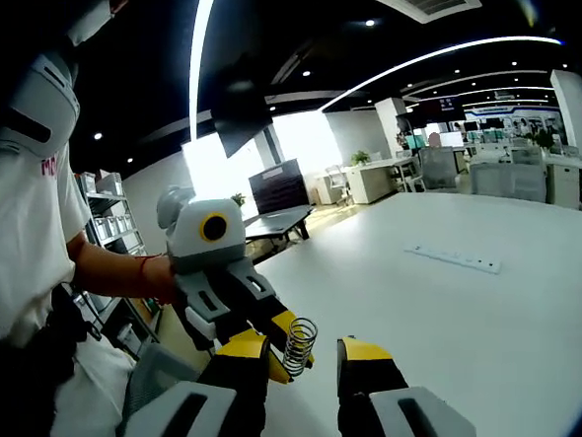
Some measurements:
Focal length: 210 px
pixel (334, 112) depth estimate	16.6 ft
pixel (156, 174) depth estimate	11.7 ft
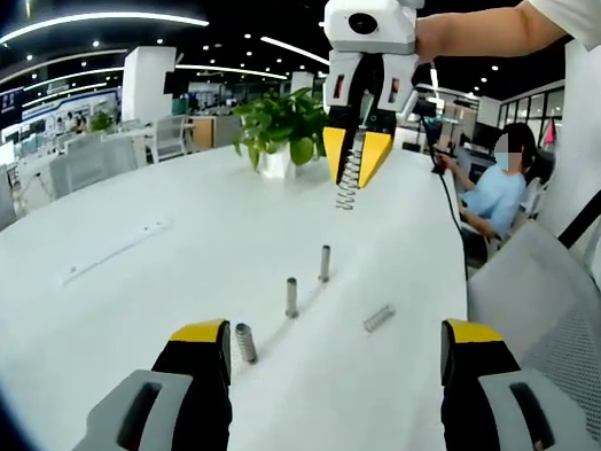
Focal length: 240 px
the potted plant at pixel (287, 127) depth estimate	2.1 ft
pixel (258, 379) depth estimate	0.7 ft
